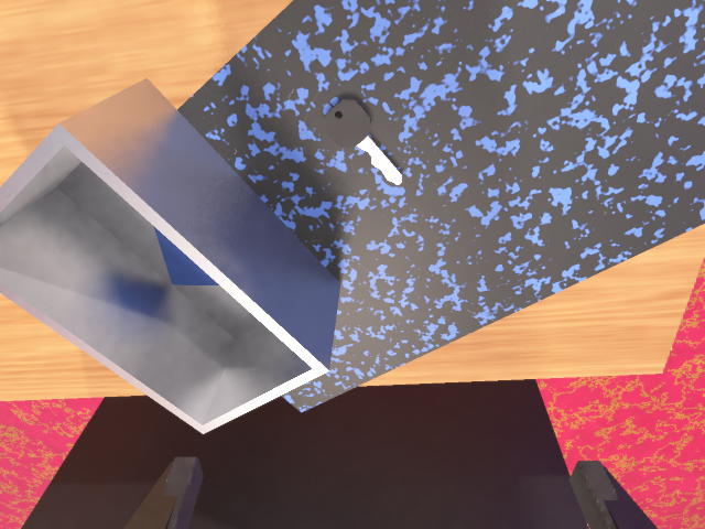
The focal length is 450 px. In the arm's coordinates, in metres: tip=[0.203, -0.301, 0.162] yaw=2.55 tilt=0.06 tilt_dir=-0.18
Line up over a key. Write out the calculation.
Key: pixel (358, 135)
Where the gripper would land: (385, 195)
Gap right in the image ≈ -0.016 m
Gap up in the image ≈ 0.036 m
Image right, in the arm's axes = (cos(yaw), sin(yaw)) = (cos(2.55), sin(2.55)) = (-0.830, 0.558)
Image up, in the arm's axes = (-sin(yaw), cos(yaw)) = (-0.558, -0.830)
Move = gap right × image right + gap up × image up = -0.016 × (-0.830, 0.558) + 0.036 × (-0.558, -0.830) = (-0.007, -0.039) m
Goal = tip + move = (0.203, -0.301) + (-0.007, -0.039) = (0.196, -0.340) m
Length of the move = √((-0.007)² + (-0.039)²) = 0.040 m
Already lined up (within 0.02 m)? 0.040 ≥ 0.02, so no
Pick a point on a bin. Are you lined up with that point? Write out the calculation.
Bin: pixel (125, 274)
Where the gripper would land: (385, 195)
Gap right in the image ≈ -0.160 m
Gap up in the image ≈ -0.049 m
Image right, in the arm's axes = (cos(yaw), sin(yaw)) = (cos(2.55), sin(2.55)) = (-0.830, 0.558)
Image up, in the arm's axes = (-sin(yaw), cos(yaw)) = (-0.558, -0.830)
Move = gap right × image right + gap up × image up = -0.160 × (-0.830, 0.558) + (-0.049) × (-0.558, -0.830) = (0.160, -0.049) m
Goal = tip + move = (0.203, -0.301) + (0.160, -0.049) = (0.363, -0.350) m
Length of the move = √(0.160² + (-0.049)²) = 0.167 m
Lined up (within 0.02 m)? 0.167 ≥ 0.02, so no
